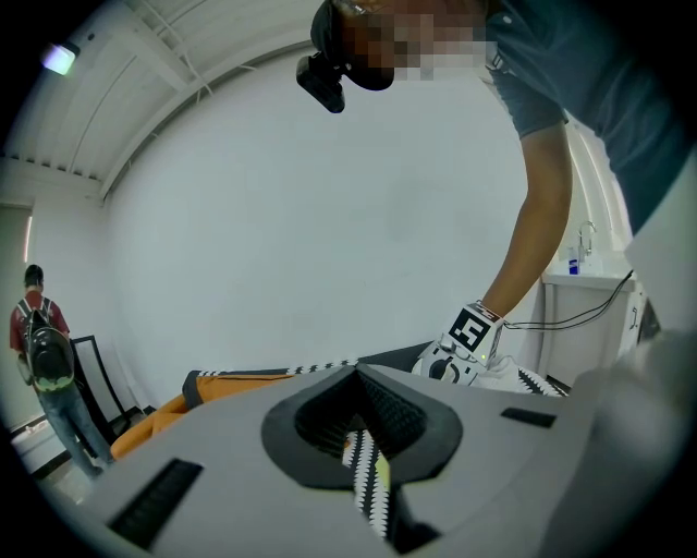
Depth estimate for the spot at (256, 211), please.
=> approximately 58.7 cm
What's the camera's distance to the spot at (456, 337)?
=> approximately 23.1 cm
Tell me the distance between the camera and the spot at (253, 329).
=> approximately 66.3 cm
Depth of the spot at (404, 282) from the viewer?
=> approximately 60.6 cm
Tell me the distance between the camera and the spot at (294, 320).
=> approximately 64.8 cm
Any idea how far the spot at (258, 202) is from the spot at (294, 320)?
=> approximately 50.9 cm
